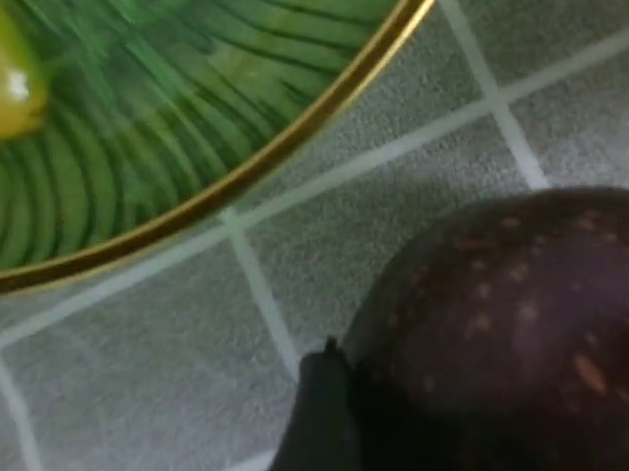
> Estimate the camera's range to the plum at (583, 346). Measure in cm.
10.2
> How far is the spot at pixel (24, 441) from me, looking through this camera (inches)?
6.8
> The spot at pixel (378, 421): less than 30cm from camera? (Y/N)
Y
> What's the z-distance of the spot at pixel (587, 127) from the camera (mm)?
162
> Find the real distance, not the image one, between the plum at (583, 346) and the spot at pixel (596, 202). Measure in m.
0.021
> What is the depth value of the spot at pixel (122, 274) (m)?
0.170
